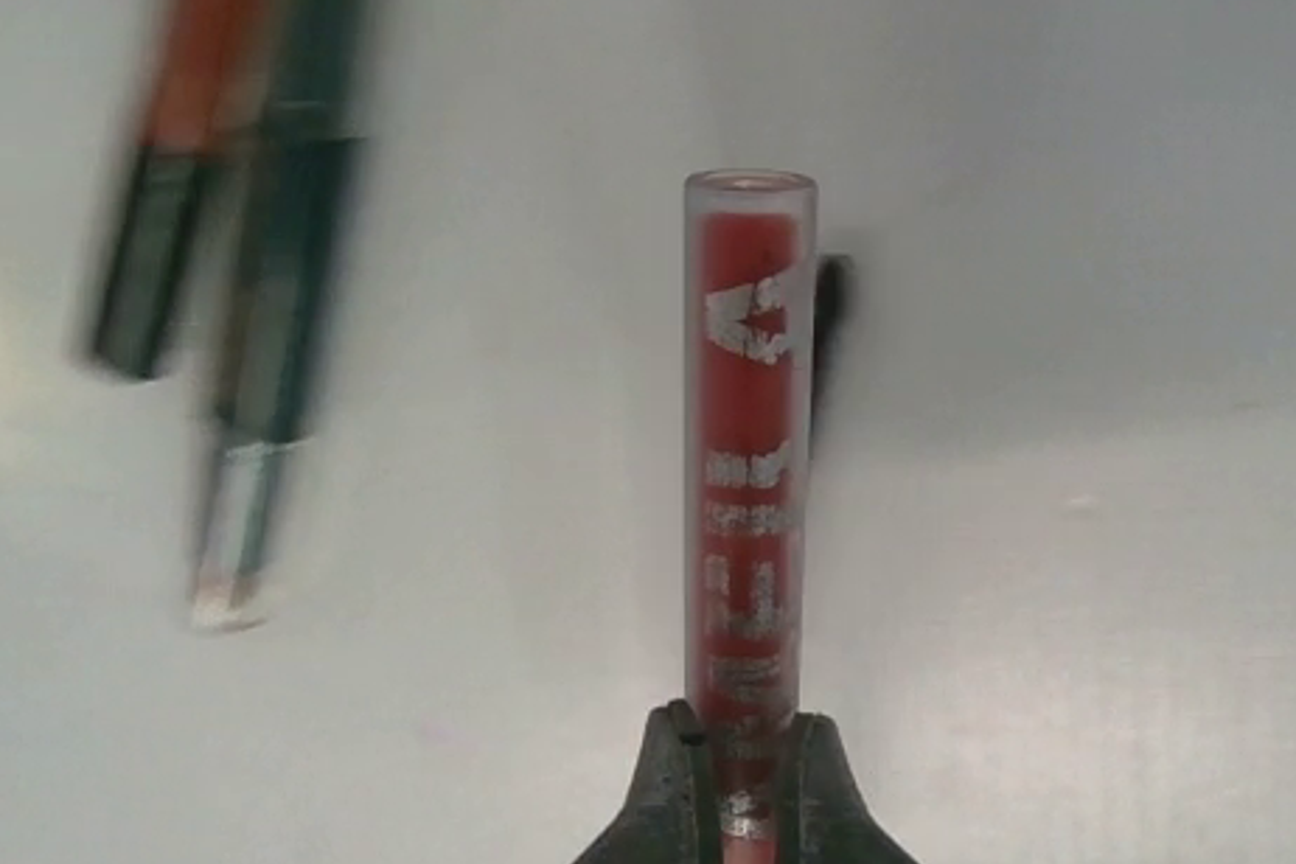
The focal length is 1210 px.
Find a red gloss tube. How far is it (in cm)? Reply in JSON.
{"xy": [744, 203], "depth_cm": 10.9}
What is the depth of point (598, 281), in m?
0.174
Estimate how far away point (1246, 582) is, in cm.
16.8
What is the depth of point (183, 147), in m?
0.170
